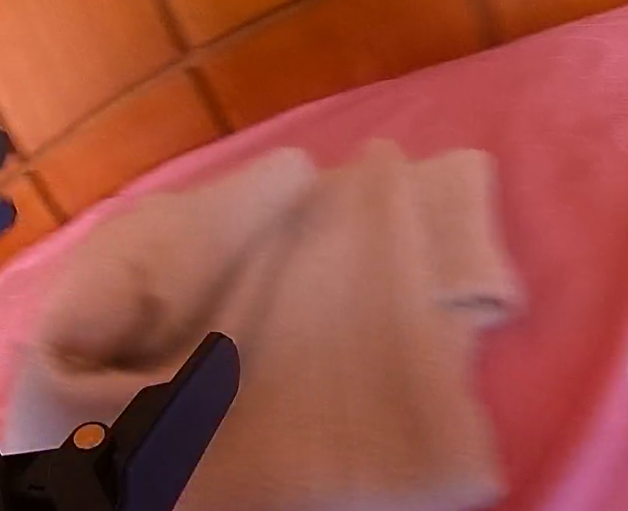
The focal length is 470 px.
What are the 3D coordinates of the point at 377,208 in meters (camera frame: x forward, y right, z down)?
(0.281, 0.038, -0.028)

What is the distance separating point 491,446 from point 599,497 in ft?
0.154

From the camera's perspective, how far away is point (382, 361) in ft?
0.665

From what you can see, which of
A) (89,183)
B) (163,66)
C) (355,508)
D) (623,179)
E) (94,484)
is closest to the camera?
(94,484)

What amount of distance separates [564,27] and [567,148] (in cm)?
29.8

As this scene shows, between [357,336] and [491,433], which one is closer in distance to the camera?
[491,433]

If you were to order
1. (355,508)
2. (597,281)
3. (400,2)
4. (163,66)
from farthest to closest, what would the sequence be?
1. (163,66)
2. (400,2)
3. (597,281)
4. (355,508)

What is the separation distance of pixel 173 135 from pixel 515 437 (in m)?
0.653

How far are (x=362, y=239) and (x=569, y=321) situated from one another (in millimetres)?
122

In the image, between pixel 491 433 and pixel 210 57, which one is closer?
pixel 491 433

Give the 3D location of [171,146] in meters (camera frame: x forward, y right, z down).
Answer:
(0.700, -0.228, -0.161)

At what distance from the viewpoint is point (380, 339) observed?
0.212m

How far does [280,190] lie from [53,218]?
71.0 cm

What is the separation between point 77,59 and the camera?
61.8cm

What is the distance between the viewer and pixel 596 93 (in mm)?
319

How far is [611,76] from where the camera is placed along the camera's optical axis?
328 millimetres

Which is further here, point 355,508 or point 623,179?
point 623,179

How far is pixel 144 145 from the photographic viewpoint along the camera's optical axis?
70.2 cm

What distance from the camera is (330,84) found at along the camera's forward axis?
62.0 centimetres

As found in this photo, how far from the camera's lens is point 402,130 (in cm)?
42.1

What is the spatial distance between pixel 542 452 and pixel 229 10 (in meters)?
0.612

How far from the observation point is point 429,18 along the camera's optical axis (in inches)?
21.64

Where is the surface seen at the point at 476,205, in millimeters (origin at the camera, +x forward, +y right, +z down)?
(257, 93, -29)
